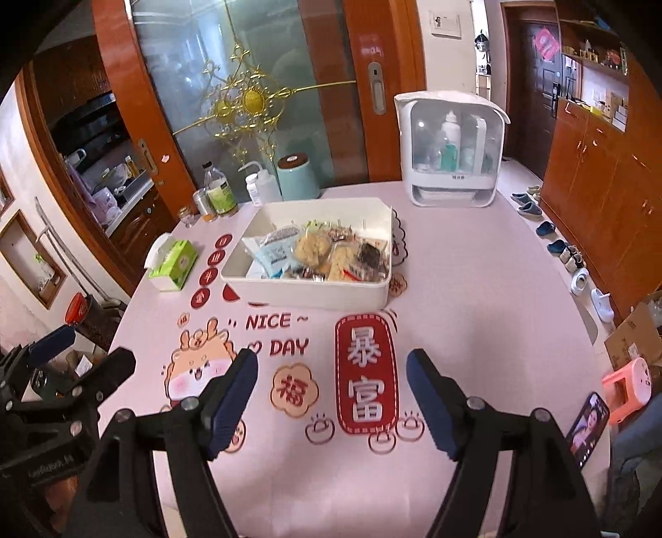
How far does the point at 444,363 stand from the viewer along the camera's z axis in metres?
0.36

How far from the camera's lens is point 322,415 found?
0.35 meters

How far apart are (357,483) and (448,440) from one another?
11.77 inches

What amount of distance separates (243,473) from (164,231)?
5.992 ft

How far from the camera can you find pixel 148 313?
1.797 feet

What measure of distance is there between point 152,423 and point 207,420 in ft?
0.09

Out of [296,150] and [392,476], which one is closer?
[392,476]

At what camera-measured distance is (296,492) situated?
27.1cm

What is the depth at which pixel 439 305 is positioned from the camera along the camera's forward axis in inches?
17.11

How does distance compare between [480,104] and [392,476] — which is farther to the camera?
[480,104]

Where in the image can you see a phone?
(588, 428)

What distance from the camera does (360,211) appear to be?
55.9 cm

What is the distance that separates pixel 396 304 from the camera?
0.45m

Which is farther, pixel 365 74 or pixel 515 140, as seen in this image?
pixel 515 140

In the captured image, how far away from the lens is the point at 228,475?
0.954ft

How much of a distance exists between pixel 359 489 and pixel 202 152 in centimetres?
96.5

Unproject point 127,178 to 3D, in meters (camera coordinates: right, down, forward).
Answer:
(-1.471, -0.763, 1.257)

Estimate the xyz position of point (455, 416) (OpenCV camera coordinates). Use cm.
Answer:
(4.3, 4.6, 7.2)
